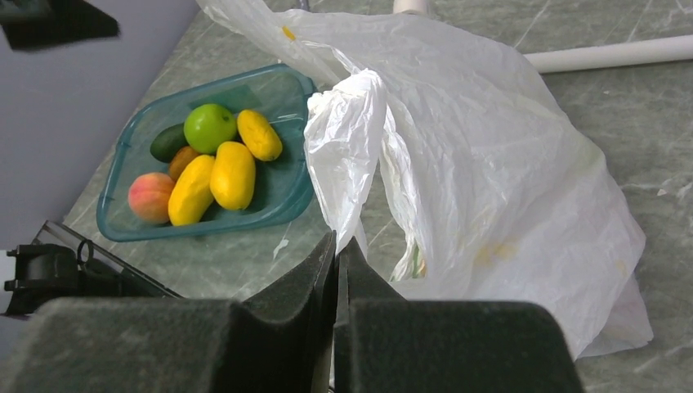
Tell me the distance from the viewpoint to the green round fruit at pixel <210, 128>.
55.2 cm

For a two-finger grasp, how wide is the green round fruit at pixel <210, 128>?
8.2 cm

